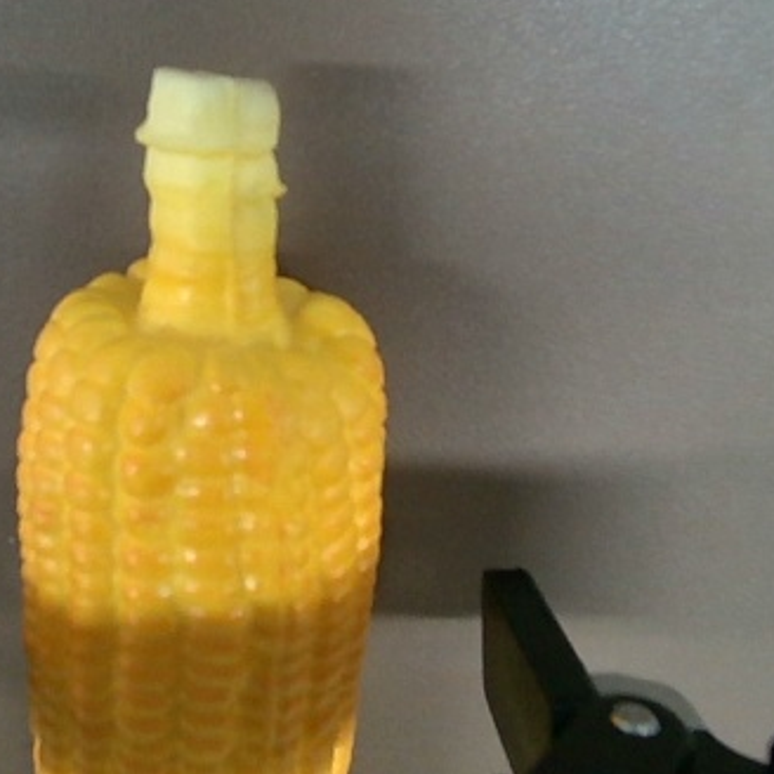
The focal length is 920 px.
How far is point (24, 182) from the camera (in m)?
0.15
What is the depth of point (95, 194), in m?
0.15
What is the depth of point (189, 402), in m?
0.11
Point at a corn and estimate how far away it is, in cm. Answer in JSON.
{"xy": [206, 402], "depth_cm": 11.2}
